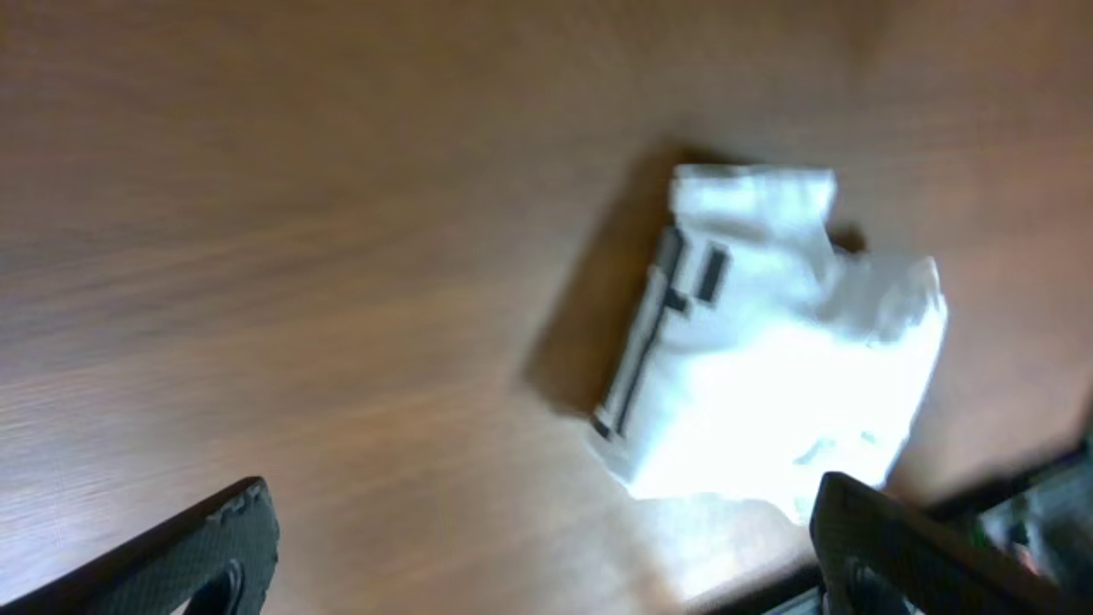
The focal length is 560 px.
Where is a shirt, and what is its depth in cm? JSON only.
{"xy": [771, 342], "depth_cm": 25.0}
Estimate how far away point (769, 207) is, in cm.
27.1
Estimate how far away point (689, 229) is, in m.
0.246
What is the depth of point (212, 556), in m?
0.078
